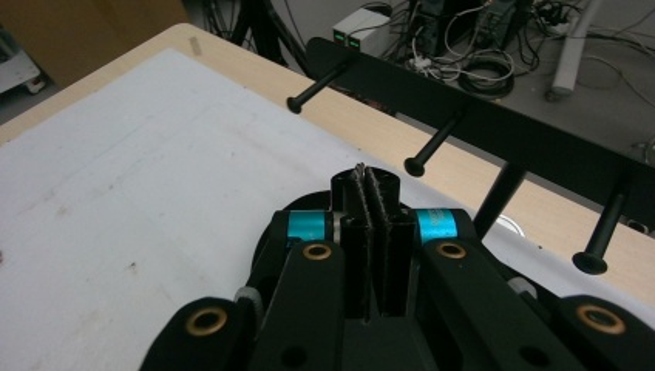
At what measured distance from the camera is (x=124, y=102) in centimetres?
46.9

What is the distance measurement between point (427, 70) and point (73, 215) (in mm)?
1383

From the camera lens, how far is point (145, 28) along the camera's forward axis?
159.1 cm

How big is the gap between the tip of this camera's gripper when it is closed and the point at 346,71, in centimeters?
9.1

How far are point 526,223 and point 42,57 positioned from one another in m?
1.908

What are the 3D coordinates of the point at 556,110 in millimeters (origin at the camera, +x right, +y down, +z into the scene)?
(895, -290, 1298)

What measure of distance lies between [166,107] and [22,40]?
1477 millimetres

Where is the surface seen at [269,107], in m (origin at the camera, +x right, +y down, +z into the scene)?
(-0.074, -0.099, 0.431)

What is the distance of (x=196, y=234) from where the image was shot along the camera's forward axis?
1.099 feet

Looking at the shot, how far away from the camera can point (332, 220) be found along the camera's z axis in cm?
8.8

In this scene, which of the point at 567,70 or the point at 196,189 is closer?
the point at 196,189

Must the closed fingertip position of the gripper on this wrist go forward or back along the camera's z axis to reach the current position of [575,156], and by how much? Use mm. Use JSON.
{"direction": "forward", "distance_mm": 20}

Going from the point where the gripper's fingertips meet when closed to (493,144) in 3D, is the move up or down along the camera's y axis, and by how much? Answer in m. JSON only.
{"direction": "up", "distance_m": 0.025}

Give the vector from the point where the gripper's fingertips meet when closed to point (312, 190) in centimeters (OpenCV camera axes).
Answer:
(-2.4, 0.0, 23.7)

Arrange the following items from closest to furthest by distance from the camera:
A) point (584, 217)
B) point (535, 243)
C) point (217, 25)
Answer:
point (535, 243), point (584, 217), point (217, 25)

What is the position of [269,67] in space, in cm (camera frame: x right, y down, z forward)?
(-8.7, -17.9, 50.8)

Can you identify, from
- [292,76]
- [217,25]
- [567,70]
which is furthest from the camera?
[567,70]

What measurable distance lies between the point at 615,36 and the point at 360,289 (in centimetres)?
205.0

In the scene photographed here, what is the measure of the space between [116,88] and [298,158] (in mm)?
320

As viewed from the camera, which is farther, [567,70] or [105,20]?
[105,20]

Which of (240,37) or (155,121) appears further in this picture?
(240,37)

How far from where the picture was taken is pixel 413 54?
4.908 ft

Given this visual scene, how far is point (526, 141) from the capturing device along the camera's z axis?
0.464ft

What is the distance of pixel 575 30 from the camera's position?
142.6 cm

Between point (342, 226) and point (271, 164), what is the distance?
0.304 m

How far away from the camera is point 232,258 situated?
31.5cm

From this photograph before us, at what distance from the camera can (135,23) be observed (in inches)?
61.16
